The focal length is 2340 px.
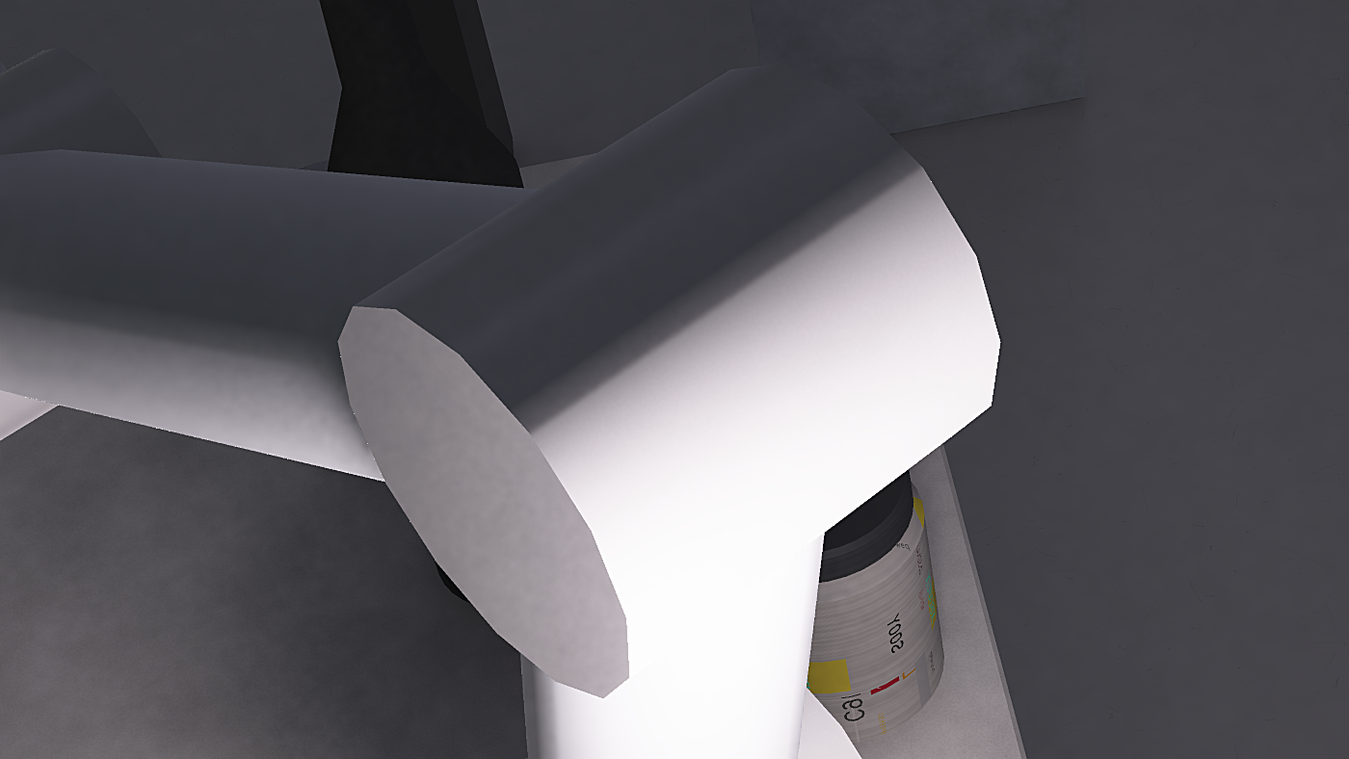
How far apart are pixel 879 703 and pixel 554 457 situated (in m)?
0.460

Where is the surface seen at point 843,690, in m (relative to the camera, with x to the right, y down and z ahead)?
(0.062, 0.113, 0.850)

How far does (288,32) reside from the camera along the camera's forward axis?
10.479 ft

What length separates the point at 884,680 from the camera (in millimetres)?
852

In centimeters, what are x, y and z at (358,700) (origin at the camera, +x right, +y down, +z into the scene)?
(-12.6, 12.9, 93.6)

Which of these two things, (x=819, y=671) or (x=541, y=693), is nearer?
(x=541, y=693)

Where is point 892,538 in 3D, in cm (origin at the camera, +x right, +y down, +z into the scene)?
(7.7, 5.6, 82.2)

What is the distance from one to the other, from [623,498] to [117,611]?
0.623 meters

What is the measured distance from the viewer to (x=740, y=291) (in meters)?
0.441

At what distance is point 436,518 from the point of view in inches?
19.21

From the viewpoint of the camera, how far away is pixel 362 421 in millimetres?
491

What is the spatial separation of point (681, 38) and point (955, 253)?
258.7cm

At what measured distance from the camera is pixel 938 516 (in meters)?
0.959

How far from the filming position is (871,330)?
17.76 inches

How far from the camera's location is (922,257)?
458mm

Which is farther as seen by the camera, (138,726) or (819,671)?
(138,726)

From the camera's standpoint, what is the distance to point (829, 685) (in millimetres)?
848

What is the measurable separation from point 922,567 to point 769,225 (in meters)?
0.412

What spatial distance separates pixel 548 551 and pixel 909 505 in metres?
0.399

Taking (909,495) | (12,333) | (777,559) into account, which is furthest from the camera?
(909,495)

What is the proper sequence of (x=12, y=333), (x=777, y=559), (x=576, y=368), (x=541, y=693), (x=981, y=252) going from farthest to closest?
(x=981, y=252)
(x=12, y=333)
(x=541, y=693)
(x=777, y=559)
(x=576, y=368)

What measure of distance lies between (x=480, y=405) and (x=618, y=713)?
0.394 feet
